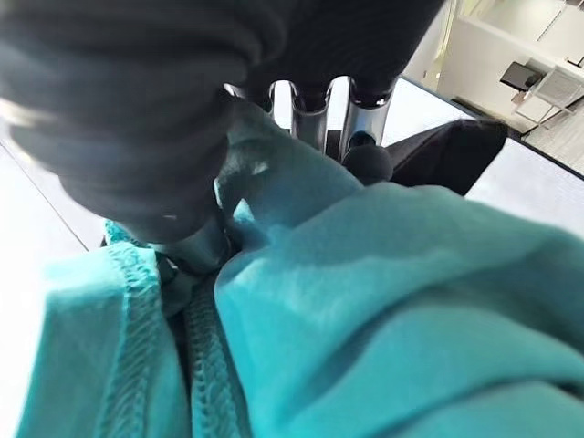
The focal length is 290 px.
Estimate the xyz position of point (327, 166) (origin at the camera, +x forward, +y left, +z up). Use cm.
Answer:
(7.2, -1.2, 1.6)

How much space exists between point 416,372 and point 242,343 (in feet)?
0.110

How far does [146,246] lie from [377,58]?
74 mm

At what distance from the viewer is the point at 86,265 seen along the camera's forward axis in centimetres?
6.6

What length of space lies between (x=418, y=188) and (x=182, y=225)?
0.053 meters

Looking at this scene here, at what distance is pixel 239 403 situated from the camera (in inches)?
2.32

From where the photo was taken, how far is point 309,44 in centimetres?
6.4

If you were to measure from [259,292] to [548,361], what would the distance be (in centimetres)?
5.0

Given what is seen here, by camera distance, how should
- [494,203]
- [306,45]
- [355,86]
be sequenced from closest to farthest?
[306,45] < [355,86] < [494,203]

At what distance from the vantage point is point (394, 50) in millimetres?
69

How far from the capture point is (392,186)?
6.3 cm

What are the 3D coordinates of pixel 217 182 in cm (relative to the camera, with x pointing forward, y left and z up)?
(7.7, 1.6, 1.3)

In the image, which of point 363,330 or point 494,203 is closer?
point 363,330

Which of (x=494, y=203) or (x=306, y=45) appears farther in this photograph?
(x=494, y=203)

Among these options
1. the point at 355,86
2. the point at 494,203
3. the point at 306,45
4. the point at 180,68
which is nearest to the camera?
the point at 180,68

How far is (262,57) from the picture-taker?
2.20 inches

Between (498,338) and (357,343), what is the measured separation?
22 mm

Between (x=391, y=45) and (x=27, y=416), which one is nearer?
(x=27, y=416)

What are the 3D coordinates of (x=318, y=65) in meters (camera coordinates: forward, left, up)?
(0.073, -0.011, 0.042)

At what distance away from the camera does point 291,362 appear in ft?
0.175

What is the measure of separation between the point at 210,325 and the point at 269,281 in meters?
0.020

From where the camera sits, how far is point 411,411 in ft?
0.148

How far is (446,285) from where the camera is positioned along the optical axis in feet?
0.178
